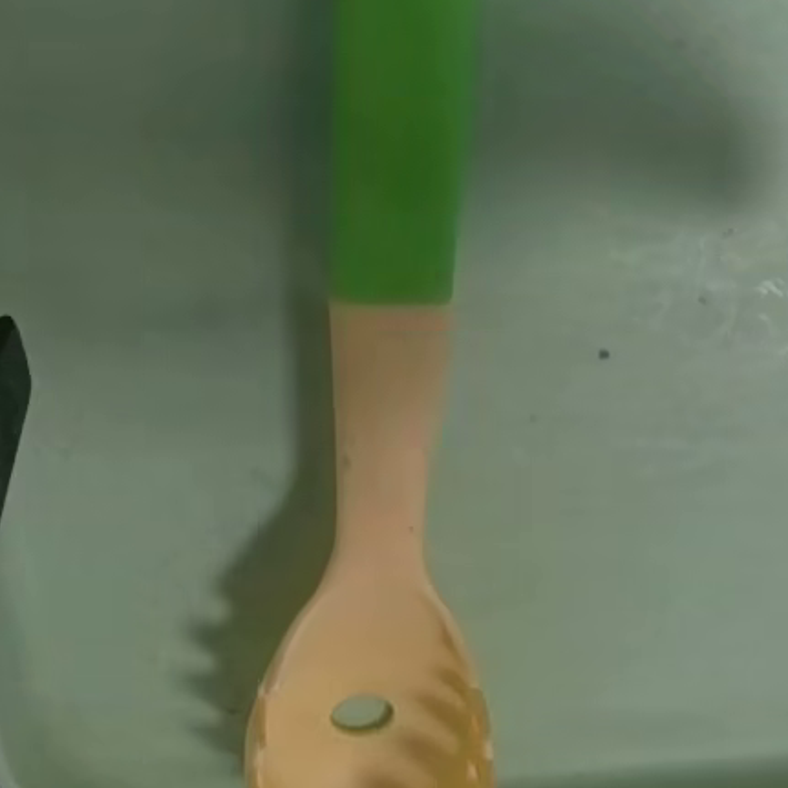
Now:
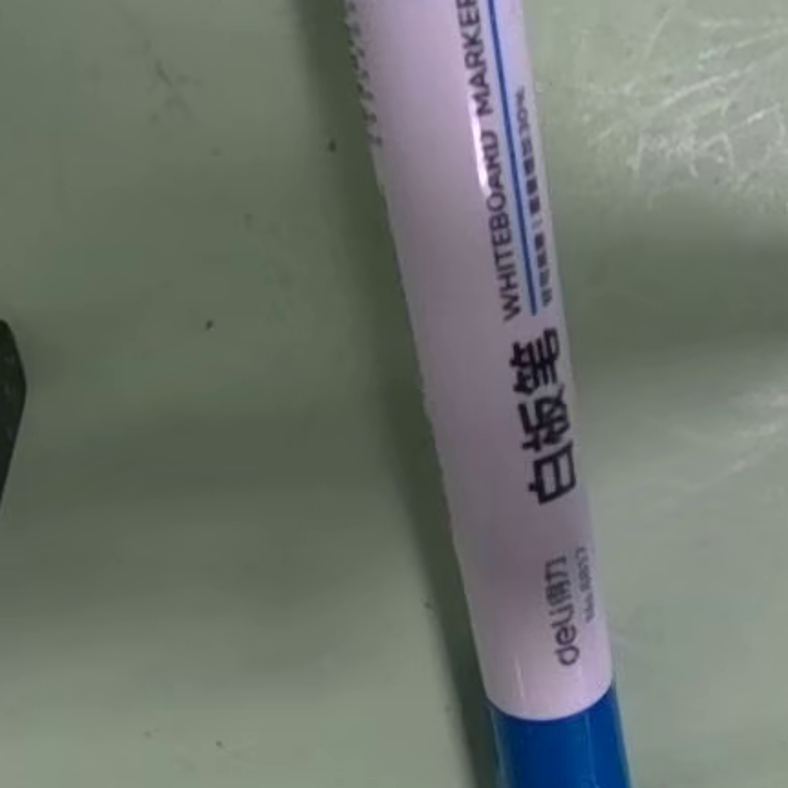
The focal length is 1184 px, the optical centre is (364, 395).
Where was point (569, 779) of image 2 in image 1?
out of view
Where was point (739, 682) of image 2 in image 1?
out of view
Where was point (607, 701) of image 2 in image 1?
out of view
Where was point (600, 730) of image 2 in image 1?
out of view
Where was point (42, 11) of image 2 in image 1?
out of view
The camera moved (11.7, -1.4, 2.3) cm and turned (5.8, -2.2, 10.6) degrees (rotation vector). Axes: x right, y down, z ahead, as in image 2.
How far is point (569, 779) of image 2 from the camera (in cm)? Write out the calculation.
Match in image 1: out of view, so can't triangulate
Estimated depth ~ 13.9 cm
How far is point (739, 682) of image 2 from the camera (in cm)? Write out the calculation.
Match in image 1: out of view, so can't triangulate
Estimated depth ~ 15.5 cm
